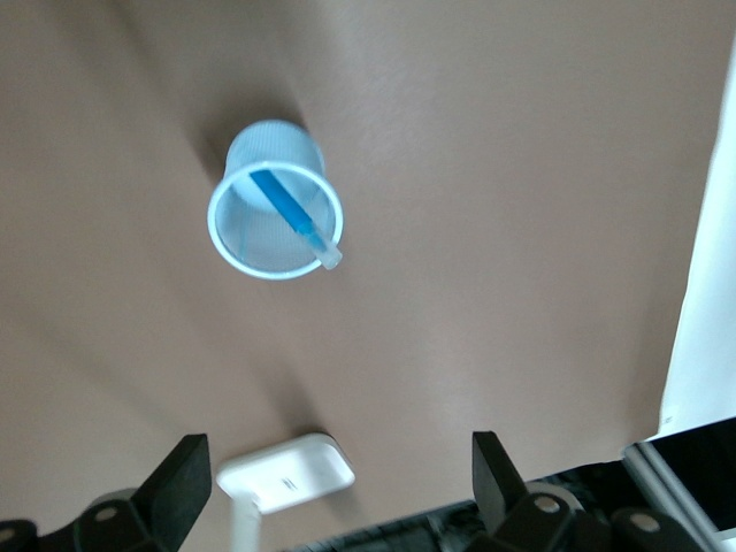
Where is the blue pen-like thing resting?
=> It is resting inside the light blue cup.
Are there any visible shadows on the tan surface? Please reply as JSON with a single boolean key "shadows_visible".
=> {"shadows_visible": true}
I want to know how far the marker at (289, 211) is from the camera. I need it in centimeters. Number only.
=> 31.3
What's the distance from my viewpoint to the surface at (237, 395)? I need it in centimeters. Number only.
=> 51.6
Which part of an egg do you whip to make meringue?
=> The egg white
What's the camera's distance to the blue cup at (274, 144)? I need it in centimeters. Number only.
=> 29.7
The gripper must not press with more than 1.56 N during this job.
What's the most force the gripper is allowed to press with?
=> The gripper may press with at most 1.56 N.
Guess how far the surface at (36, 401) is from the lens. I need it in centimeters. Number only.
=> 47.8
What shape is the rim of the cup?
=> The rim of the cup is round.
